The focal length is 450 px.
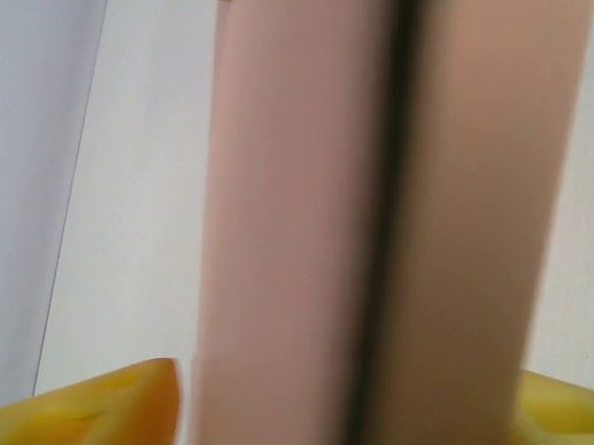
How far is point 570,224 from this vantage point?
0.616ft

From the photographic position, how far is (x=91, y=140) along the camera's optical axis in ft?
1.414

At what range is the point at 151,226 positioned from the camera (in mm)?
353

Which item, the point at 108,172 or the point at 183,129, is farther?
the point at 108,172

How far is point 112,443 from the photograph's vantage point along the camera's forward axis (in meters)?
0.065

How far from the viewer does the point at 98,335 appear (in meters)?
0.370

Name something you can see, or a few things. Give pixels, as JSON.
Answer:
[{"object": "paper box", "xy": [307, 225]}]

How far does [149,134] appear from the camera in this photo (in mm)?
375

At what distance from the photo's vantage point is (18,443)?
0.217 feet

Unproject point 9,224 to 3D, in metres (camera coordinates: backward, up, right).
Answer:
(-0.488, -0.002, -0.316)

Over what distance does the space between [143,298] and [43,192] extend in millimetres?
219

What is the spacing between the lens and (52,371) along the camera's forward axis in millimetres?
402

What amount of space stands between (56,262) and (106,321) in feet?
0.357

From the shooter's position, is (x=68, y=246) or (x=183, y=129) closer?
(x=183, y=129)

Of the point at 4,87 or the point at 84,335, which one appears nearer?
the point at 84,335

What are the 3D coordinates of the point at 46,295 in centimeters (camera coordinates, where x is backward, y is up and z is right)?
(-43.3, -7.1, -24.3)

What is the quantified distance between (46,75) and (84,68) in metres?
0.067

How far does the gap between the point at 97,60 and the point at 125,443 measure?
0.467m
